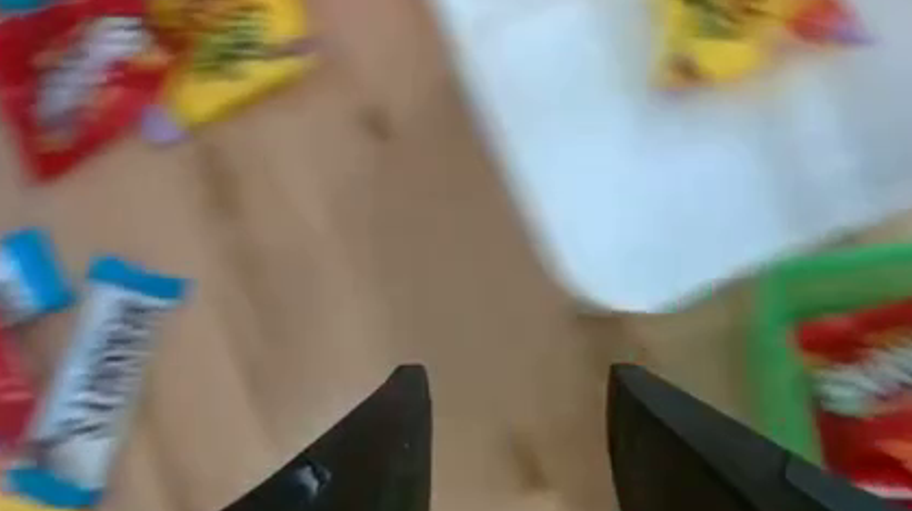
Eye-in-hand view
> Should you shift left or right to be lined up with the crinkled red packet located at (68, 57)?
left
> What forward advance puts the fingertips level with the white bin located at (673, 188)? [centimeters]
16.7
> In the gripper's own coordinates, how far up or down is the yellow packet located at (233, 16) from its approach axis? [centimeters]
up 5.7
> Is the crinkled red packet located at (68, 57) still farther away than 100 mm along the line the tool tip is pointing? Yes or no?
yes
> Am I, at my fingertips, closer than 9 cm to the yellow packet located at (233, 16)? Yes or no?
no
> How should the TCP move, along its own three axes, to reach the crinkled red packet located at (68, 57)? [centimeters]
left 16.5, up 4.2, forward 18.8
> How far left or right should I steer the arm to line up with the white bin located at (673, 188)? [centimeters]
right 6.7
